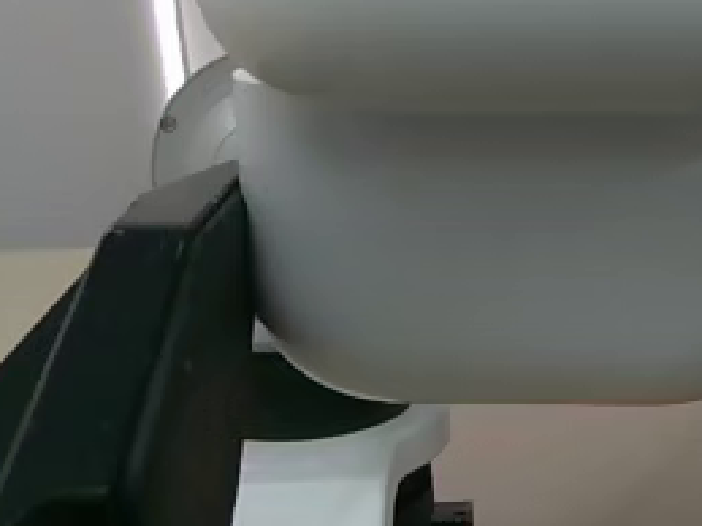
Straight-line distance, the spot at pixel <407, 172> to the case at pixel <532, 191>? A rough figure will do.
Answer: Roughly 10 mm
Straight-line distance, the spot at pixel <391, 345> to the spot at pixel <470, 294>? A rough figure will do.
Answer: Roughly 9 mm
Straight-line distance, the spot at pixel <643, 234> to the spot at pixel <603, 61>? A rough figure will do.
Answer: Roughly 20 mm
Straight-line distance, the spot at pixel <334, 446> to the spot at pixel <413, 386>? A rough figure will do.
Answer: Roughly 118 mm
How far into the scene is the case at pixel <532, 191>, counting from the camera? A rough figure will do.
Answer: Roughly 87 mm
